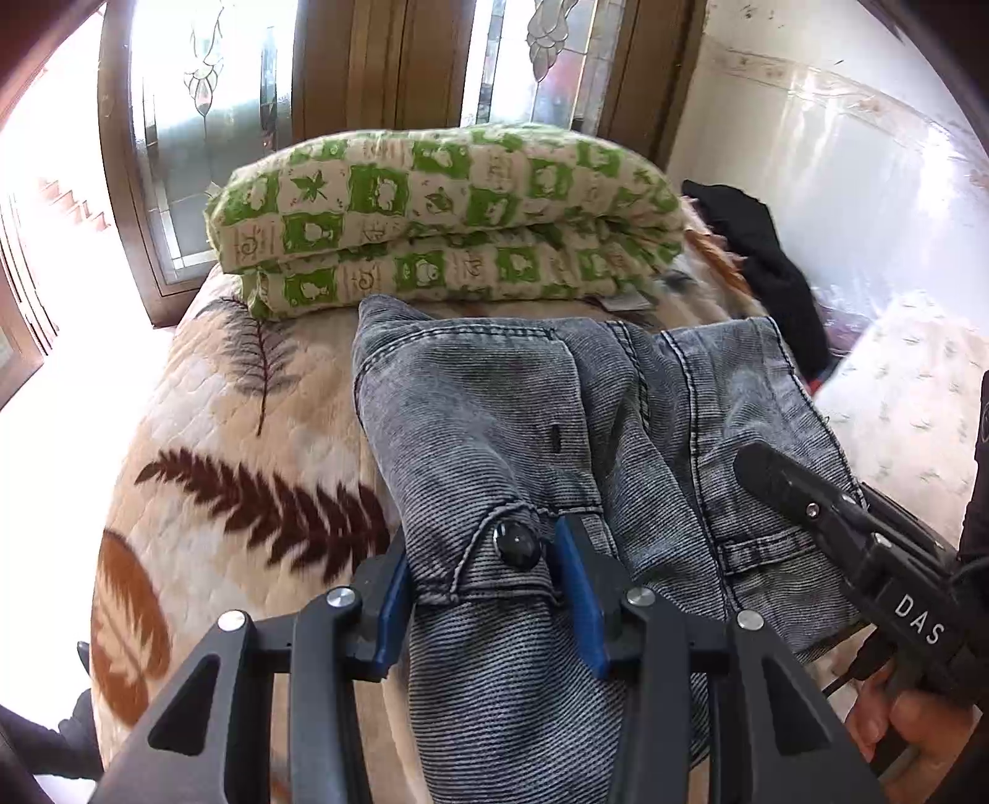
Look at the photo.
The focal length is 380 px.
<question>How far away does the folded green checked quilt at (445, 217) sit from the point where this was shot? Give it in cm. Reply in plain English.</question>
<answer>Relative to the camera, the folded green checked quilt at (445, 217) sits at a depth of 26.3 centimeters.</answer>
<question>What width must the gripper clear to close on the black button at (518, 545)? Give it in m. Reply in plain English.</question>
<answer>Side to side, the width of the black button at (518, 545) is about 0.015 meters.</answer>
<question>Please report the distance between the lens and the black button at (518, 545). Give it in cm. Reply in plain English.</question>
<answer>In camera coordinates, the black button at (518, 545) has a depth of 9.3 centimeters.</answer>
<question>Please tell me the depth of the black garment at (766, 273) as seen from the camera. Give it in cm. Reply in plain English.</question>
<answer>The black garment at (766, 273) sits 37.5 centimeters from the camera.</answer>
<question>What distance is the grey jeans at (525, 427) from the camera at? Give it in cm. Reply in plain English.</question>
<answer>The grey jeans at (525, 427) is at a depth of 13.4 centimeters.</answer>
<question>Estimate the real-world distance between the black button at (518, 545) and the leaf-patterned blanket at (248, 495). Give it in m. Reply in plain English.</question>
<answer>The straight-line distance between the black button at (518, 545) and the leaf-patterned blanket at (248, 495) is 0.197 meters.</answer>
